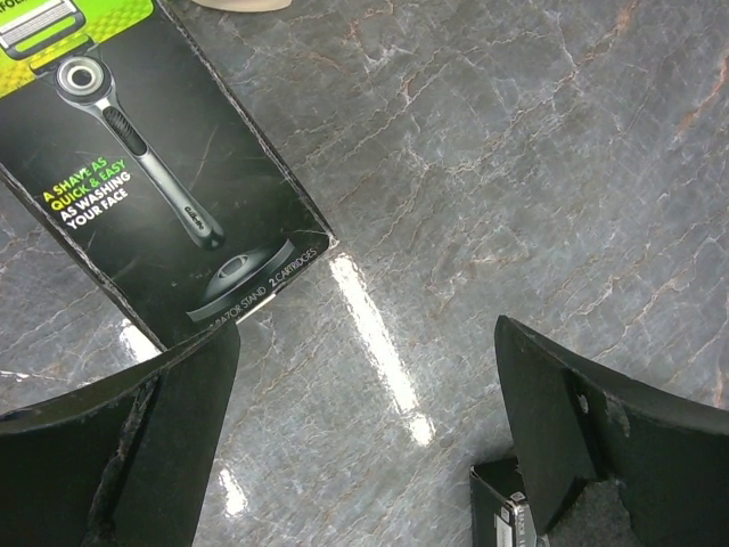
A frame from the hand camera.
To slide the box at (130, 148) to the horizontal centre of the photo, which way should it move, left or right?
right
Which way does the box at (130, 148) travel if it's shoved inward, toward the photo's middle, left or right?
right
